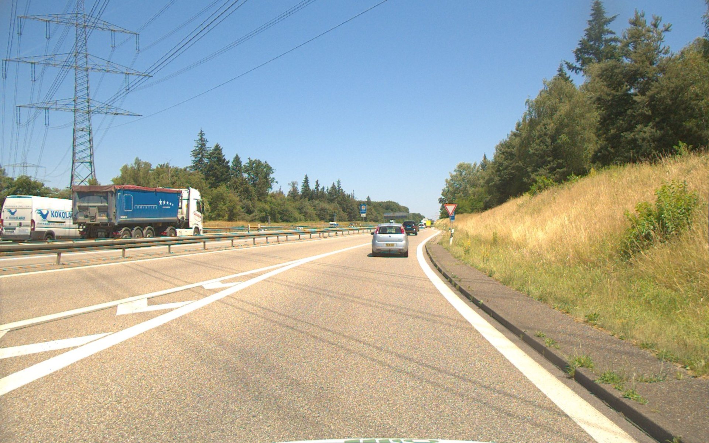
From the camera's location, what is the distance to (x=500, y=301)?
11052 mm

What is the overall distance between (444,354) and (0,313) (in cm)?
715

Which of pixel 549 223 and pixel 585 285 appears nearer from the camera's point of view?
pixel 585 285

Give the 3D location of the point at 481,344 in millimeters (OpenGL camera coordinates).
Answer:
(1580, -1575, -7761)

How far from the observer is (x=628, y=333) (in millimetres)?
7470

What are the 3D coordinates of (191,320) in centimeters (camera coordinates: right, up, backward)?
(-259, -149, -913)

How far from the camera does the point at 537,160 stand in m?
79.3

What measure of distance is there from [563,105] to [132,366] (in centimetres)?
6832

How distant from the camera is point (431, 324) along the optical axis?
30.5 ft

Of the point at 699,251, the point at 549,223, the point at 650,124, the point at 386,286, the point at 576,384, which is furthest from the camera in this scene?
the point at 650,124

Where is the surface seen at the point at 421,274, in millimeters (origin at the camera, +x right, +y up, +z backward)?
(1860, -1637, -18148)

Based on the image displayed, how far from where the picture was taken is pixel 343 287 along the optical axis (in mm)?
14265

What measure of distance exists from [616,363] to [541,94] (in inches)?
3006

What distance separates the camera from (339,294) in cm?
1277

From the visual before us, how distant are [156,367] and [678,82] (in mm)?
36939

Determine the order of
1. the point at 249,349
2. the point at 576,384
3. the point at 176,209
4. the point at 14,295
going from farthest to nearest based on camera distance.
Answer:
the point at 176,209, the point at 14,295, the point at 249,349, the point at 576,384

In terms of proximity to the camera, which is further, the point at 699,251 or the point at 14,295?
the point at 14,295

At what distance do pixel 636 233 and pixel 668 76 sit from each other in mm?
27353

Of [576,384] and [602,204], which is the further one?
[602,204]

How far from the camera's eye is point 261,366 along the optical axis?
6331 millimetres

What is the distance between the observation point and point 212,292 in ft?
41.7

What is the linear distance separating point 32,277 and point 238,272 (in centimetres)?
537

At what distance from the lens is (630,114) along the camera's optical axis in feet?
119
